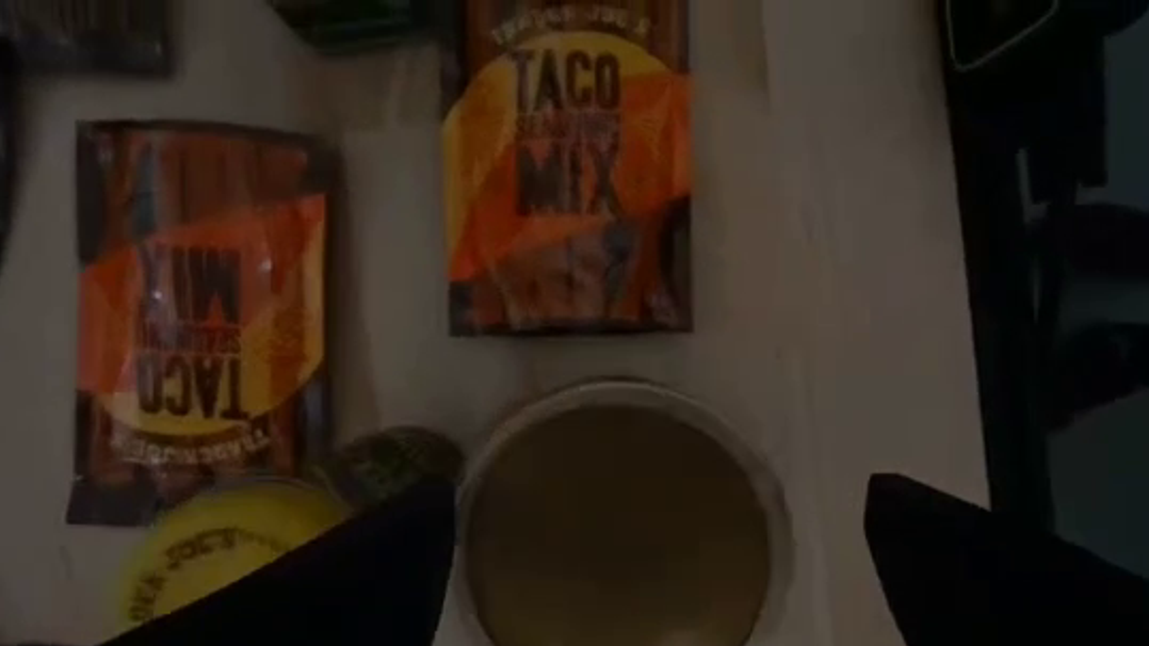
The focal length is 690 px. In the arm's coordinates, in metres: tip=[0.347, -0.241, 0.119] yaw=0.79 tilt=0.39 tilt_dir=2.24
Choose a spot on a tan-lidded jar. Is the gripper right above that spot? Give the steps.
Tan-lidded jar: pixel (619, 544)
Going straight down, the gripper lands at: (662, 506)
Offset right in the image: about -0.006 m
Offset up in the image: about -0.006 m
Image right, in the arm's axes = (cos(yaw), sin(yaw)) = (cos(0.79), sin(0.79)) = (0.704, 0.710)
Image up, in the arm's axes = (-sin(yaw), cos(yaw)) = (-0.710, 0.704)
Move = offset right * image right + offset up * image up = -0.006 * (0.704, 0.710) + (-0.006) * (-0.710, 0.704) = (0.000, -0.008) m
New position = tip + move = (0.347, -0.241) + (0.000, -0.008) = (0.347, -0.249) m
Length of the move = sqrt(0.000^2 + (-0.008)^2) = 0.008 m
Lined up (within 0.02 m)? 0.008 < 0.02, so yes
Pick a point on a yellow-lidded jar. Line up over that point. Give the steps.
Yellow-lidded jar: pixel (214, 566)
Going straight down, the gripper lands at: (662, 506)
Offset right in the image: about -0.074 m
Offset up in the image: about -0.010 m
Image right, in the arm's axes = (cos(yaw), sin(yaw)) = (cos(0.79), sin(0.79)) = (0.704, 0.710)
Image up, in the arm's axes = (-sin(yaw), cos(yaw)) = (-0.710, 0.704)
Move = offset right * image right + offset up * image up = -0.074 * (0.704, 0.710) + (-0.010) * (-0.710, 0.704) = (-0.045, -0.060) m
New position = tip + move = (0.347, -0.241) + (-0.045, -0.060) = (0.302, -0.301) m
Length of the move = sqrt((-0.045)^2 + (-0.060)^2) = 0.075 m
Already lined up (within 0.02 m)? 0.075 >= 0.02, so no
